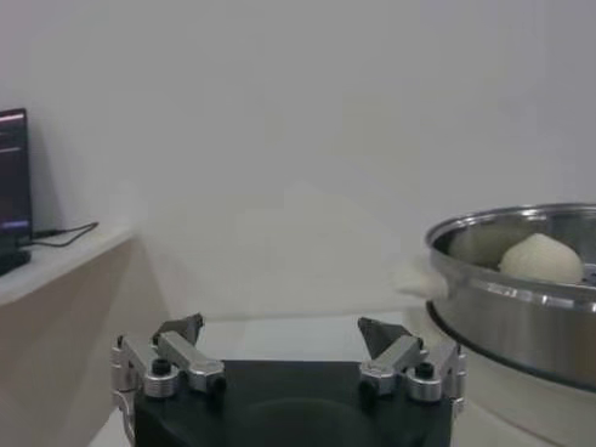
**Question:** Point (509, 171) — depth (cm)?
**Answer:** 70.6 cm

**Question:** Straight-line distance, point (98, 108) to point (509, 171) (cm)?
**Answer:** 75.3 cm

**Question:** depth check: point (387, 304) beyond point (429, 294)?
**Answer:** yes

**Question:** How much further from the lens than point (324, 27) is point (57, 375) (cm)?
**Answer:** 16.9 cm

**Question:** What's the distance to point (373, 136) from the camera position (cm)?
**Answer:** 71.1 cm

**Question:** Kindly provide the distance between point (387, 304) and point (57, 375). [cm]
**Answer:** 74.1 cm

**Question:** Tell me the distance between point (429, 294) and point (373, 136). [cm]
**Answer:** 39.9 cm

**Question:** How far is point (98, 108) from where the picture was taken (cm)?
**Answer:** 73.7 cm

